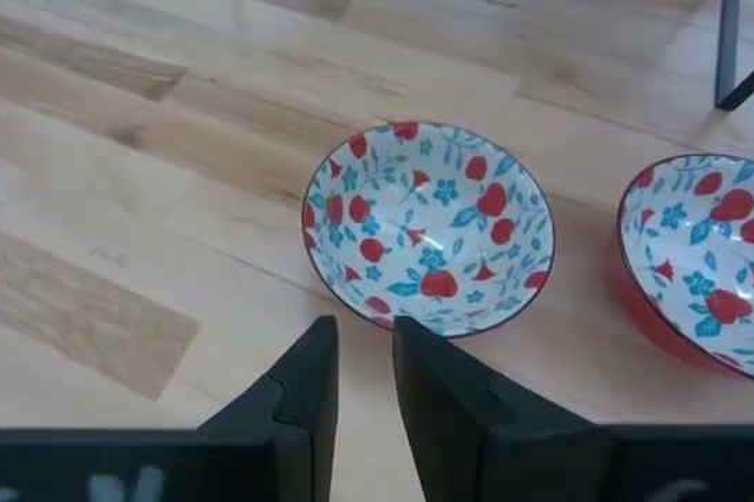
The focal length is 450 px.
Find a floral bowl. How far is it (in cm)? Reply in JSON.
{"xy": [429, 232], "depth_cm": 26.4}
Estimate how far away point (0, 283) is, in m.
0.263
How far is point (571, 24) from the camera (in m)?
0.363
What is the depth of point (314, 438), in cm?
5.9
